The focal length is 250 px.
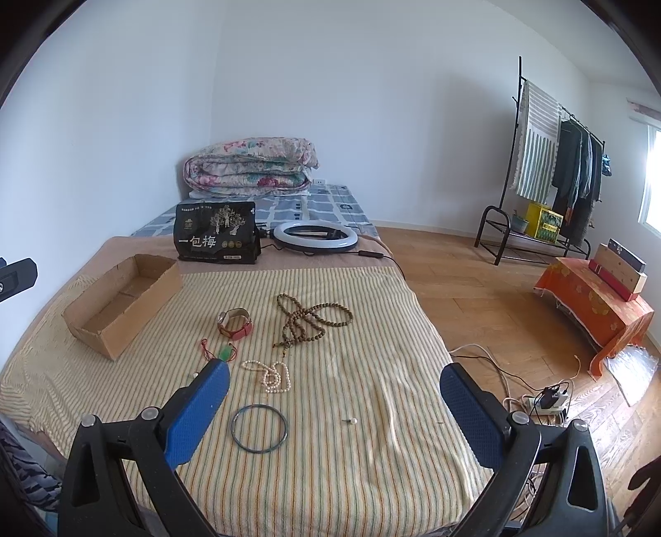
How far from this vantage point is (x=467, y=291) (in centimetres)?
124.7

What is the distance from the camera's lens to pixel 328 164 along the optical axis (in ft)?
5.480

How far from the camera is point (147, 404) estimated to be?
0.256m

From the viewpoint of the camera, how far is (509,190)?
160.9cm

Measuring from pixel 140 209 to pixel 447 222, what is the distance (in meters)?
2.153

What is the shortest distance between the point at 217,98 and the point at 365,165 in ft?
3.974

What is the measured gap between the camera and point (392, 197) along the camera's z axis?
1837 millimetres

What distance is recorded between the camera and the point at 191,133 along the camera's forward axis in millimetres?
1158

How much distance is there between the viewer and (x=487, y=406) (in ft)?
0.221

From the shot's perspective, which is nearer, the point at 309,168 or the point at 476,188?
the point at 309,168

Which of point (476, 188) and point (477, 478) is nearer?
point (477, 478)

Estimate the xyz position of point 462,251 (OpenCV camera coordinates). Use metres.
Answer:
(0.972, -0.265, 1.720)

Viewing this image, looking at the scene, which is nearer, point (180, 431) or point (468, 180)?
point (180, 431)

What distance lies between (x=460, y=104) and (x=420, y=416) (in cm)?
214.6

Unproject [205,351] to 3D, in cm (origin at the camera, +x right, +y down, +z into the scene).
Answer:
(-19.9, 10.1, 35.5)

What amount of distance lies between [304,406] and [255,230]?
0.441 metres

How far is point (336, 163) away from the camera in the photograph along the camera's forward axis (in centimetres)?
167.1

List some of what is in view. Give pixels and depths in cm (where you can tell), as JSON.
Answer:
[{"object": "power strip", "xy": [543, 411]}, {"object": "red-strap watch", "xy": [234, 323], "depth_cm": 42.1}, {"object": "striped cloth", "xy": [351, 455], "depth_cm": 24.9}, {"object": "dark bangle", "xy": [259, 428]}, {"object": "small pearl stud", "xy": [352, 421], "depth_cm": 28.7}, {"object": "long brown bead necklace", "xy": [310, 318]}]
